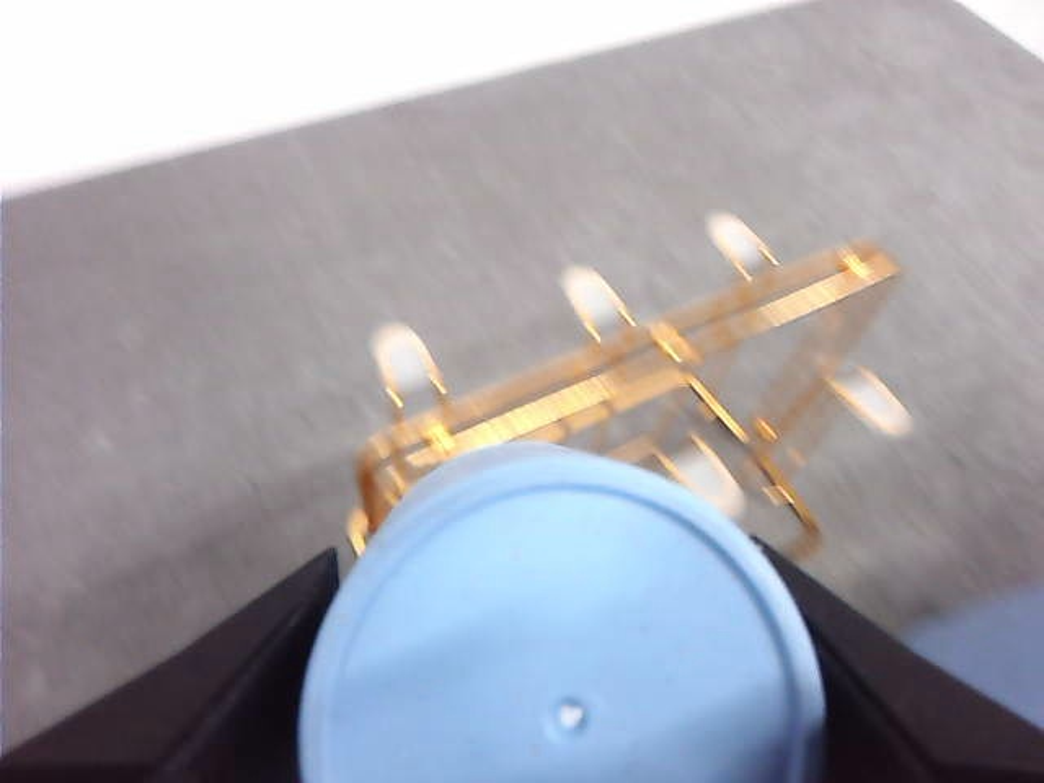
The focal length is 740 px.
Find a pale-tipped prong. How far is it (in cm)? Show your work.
Position in the image: (889, 416)
Edge pixels: (841, 371), (904, 433)
Size in pixels = √((904 − 841)² + (433 − 371)²) = 88 px
Real size ≈ 5.4 cm
Distance = focal length × real size ÷ size in pixels = 740 × 5.4 ÷ 88 = 45.4 cm
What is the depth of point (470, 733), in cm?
8.5
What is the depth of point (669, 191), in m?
0.580
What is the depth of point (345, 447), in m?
0.426
